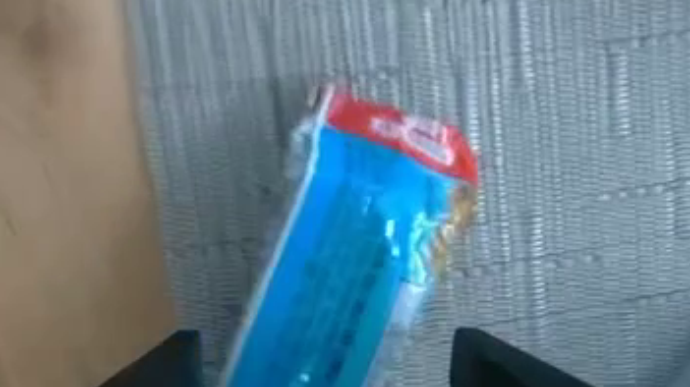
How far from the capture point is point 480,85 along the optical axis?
138 millimetres

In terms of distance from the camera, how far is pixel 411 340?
0.14 m

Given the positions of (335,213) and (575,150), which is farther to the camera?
(575,150)

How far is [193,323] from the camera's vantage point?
12.8 cm

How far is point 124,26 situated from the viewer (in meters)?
0.12

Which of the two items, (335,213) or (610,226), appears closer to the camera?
(335,213)

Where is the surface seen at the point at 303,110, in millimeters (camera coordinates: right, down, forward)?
(-9, -16, 130)

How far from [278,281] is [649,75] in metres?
0.09

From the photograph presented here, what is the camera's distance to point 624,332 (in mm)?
149

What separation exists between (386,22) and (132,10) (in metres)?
0.05

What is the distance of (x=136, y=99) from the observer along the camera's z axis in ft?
0.40

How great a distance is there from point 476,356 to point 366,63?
6.4 cm

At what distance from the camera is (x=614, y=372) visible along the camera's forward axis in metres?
0.15

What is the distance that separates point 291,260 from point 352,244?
1.0 centimetres

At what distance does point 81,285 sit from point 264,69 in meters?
0.06

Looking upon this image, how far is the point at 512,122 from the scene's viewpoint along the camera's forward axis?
0.459 feet

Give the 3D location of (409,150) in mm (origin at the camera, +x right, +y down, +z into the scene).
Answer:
(11, -7, 111)

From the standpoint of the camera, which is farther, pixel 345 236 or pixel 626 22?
pixel 626 22

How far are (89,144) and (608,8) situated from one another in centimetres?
11.0

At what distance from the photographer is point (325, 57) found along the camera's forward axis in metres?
0.13

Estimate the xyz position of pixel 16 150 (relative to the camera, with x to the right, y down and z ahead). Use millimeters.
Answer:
(-64, -9, 118)
